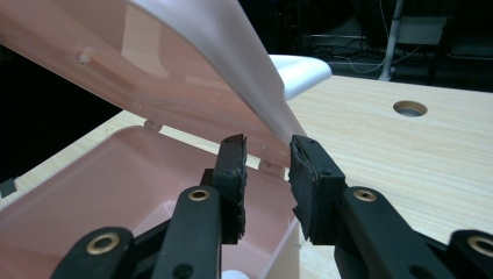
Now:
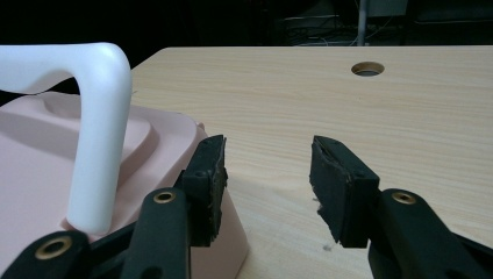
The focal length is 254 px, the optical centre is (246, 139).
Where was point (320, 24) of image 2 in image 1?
[346, 44]
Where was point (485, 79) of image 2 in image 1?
out of view
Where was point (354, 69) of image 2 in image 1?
[395, 106]
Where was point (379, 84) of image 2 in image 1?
[423, 126]
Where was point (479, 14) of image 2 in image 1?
out of view
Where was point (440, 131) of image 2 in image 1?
[489, 185]
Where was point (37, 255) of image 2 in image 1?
on the gripper
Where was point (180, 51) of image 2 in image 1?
hidden
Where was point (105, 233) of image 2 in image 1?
on the gripper
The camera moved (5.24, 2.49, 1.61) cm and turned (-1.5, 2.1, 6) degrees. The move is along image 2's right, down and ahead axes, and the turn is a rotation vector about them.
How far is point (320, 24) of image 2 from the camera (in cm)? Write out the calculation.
Match in image 1: (346, 44)
Lens distortion: small
With the camera's turn undone = (346, 44) rotated by (1.5, -2.1, -6) degrees = (326, 28)
Shift in x = 326 - 320 = 6 px, too small to triangulate
Depth by eye ~ 214.9 cm
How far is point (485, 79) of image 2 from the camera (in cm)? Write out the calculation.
Match in image 1: out of view, so can't triangulate
Depth by eye ~ 33.4 cm
